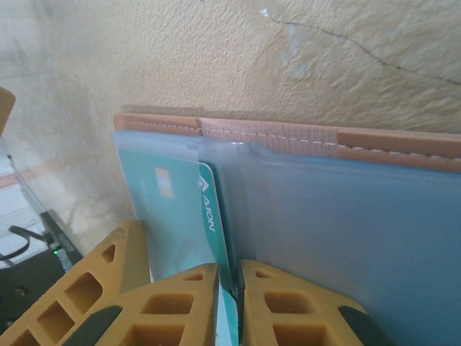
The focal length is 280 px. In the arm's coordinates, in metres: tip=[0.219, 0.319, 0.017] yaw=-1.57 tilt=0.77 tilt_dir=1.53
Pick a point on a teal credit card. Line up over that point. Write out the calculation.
Teal credit card: pixel (210, 209)
Where the gripper would land: (230, 273)
Gap right in the image ≈ -0.006 m
Gap up in the image ≈ 0.024 m
Image right, in the arm's axes = (cos(yaw), sin(yaw)) = (cos(-1.57), sin(-1.57)) = (0.001, -1.000)
Image up, in the arm's axes = (-sin(yaw), cos(yaw)) = (1.000, 0.001)
Move = gap right · image right + gap up · image up = -0.006 · (0.001, -1.000) + 0.024 · (1.000, 0.001) = (0.024, 0.006) m
Goal = tip + move = (0.219, 0.319) + (0.024, 0.006) = (0.243, 0.325) m
Length of the move = √(0.024² + 0.006²) = 0.025 m
Lined up already (within 0.02 m)? 0.025 ≥ 0.02, so no
